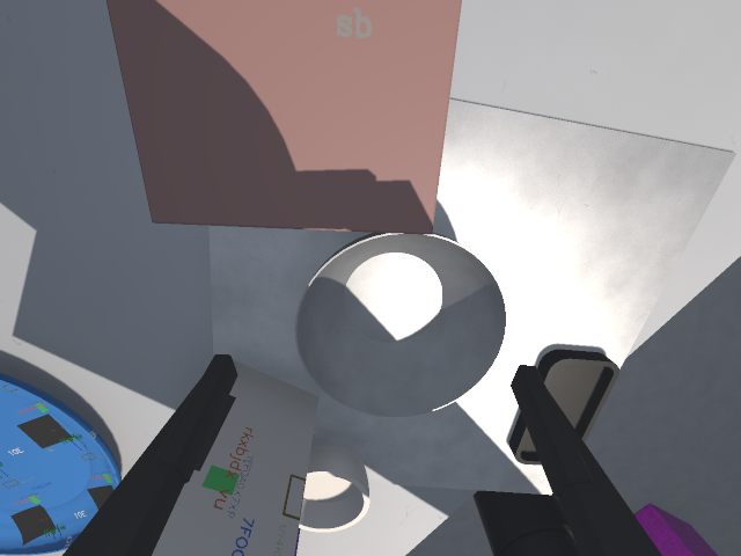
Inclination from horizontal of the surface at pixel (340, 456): 82 deg
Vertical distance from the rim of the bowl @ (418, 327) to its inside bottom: 4.7 centimeters
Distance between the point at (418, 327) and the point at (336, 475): 13.7 centimeters
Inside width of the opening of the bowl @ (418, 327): 11.8 centimeters
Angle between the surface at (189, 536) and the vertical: 0 deg
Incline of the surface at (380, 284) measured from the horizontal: 0 deg
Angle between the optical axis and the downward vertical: 22 deg
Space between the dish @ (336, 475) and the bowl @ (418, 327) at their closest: 8.6 centimeters
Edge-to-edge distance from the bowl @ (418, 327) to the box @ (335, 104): 1.0 centimeters
